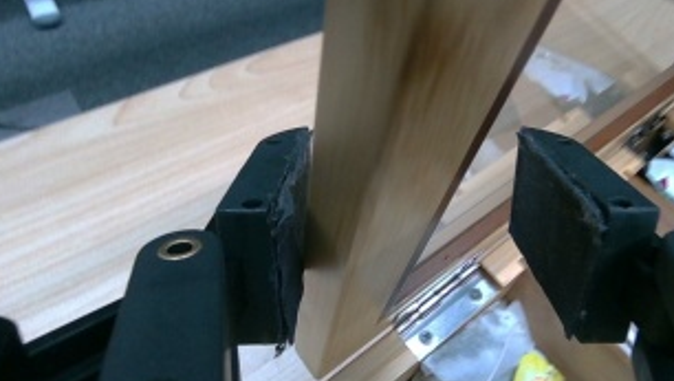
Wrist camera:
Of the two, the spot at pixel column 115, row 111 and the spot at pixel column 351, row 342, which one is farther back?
spot at pixel column 115, row 111
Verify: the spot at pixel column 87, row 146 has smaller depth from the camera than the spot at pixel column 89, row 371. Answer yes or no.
no
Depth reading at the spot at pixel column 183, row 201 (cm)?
26.2
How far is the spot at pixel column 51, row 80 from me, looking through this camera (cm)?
125.1
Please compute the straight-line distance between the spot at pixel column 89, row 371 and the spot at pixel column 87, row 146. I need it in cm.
24.4
